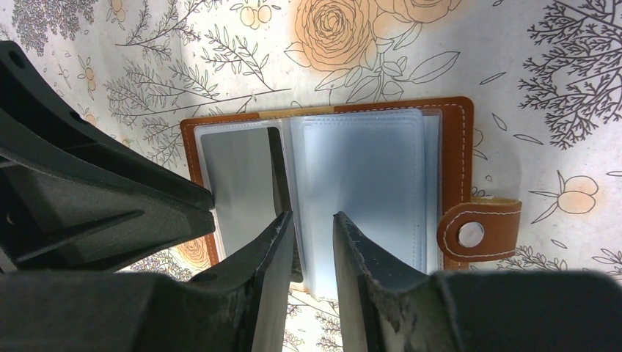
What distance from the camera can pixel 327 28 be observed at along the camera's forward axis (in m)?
0.144

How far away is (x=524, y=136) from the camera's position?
0.392ft

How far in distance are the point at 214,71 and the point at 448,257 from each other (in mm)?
153

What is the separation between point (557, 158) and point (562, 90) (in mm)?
24

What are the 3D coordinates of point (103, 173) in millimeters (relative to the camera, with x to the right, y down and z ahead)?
(-92, -3, 137)

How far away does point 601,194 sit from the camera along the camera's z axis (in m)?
0.113

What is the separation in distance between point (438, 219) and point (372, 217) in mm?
29

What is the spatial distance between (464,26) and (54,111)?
18.3 centimetres

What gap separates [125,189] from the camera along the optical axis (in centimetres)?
13.9

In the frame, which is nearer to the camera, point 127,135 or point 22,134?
point 22,134

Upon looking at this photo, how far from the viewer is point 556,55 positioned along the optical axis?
0.109 metres

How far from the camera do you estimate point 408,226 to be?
0.142 m

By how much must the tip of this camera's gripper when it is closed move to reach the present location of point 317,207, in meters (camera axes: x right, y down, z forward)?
(0.002, -0.005, 0.008)

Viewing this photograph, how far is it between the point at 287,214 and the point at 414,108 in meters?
0.070

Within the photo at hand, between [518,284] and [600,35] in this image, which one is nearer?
[518,284]

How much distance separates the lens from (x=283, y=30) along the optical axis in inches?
6.05

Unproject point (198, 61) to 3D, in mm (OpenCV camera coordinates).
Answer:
(-67, -68, 182)

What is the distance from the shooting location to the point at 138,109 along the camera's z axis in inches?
8.54

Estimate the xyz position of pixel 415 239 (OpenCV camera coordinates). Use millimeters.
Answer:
(46, 27, 143)

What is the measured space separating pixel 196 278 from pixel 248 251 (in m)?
0.023

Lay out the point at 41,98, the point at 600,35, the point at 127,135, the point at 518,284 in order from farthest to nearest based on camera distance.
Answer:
the point at 127,135
the point at 41,98
the point at 600,35
the point at 518,284

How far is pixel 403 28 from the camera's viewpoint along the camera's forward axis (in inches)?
5.10

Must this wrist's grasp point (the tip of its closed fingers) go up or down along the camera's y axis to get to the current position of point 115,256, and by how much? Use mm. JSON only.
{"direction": "down", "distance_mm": 19}

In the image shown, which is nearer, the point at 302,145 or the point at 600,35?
the point at 600,35

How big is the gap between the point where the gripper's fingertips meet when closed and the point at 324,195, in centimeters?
1.3

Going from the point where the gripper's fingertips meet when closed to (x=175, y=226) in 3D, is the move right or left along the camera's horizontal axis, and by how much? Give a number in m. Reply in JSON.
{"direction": "left", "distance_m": 0.067}

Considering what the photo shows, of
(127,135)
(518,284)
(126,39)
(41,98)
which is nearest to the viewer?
(518,284)
